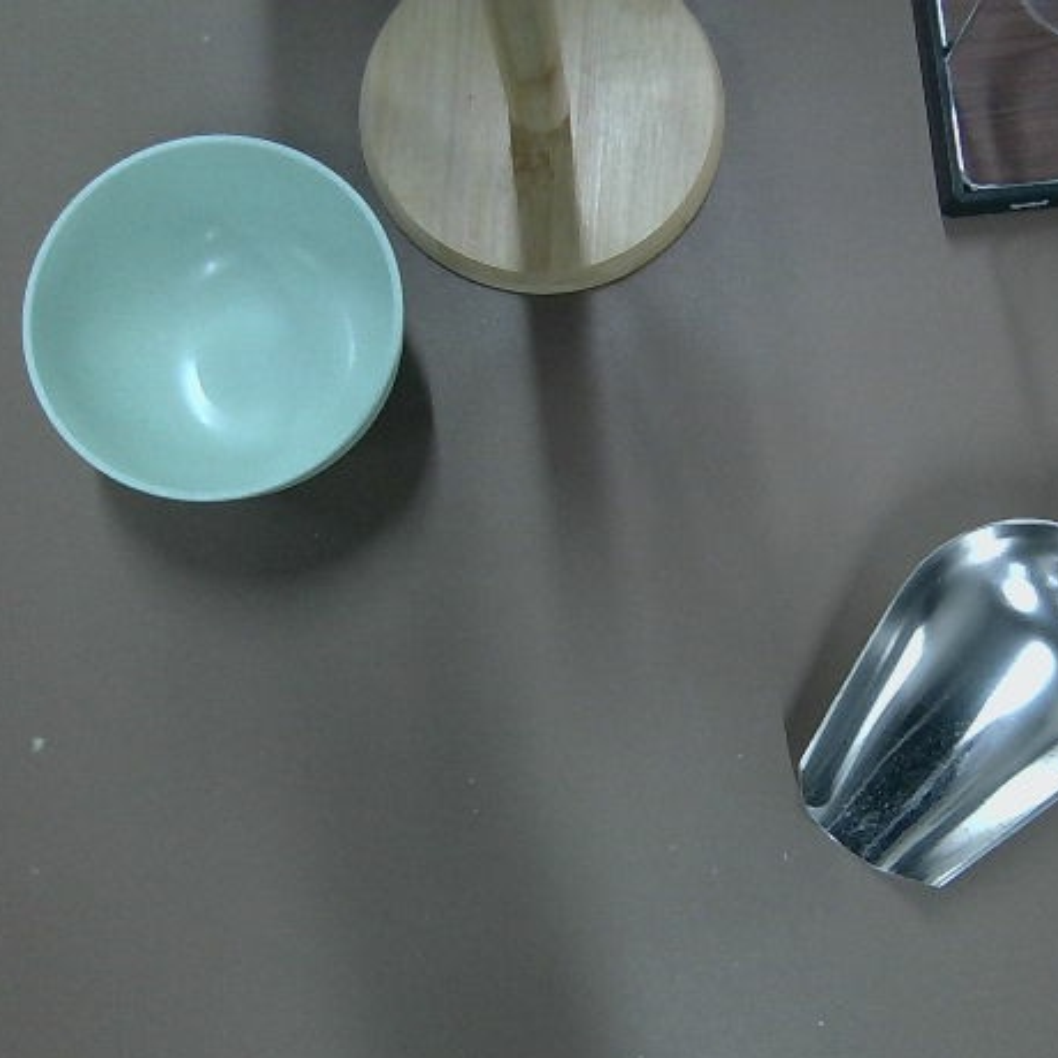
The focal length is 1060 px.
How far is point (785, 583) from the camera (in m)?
0.426
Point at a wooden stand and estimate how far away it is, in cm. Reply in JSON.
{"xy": [543, 127], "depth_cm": 42.5}
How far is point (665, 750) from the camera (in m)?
0.419
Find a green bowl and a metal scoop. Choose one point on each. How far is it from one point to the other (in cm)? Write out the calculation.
Green bowl: pixel (215, 313), depth ≈ 42.3 cm
Metal scoop: pixel (994, 702), depth ≈ 39.7 cm
Gap in the image plane ≈ 33.7 cm
Depth gap = 42.3 - 39.7 = 2.6 cm
Total distance = √(gap in the image plane² + depth gap²) = √(33.7² + 2.6²) = 33.8 cm
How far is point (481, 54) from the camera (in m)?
0.437
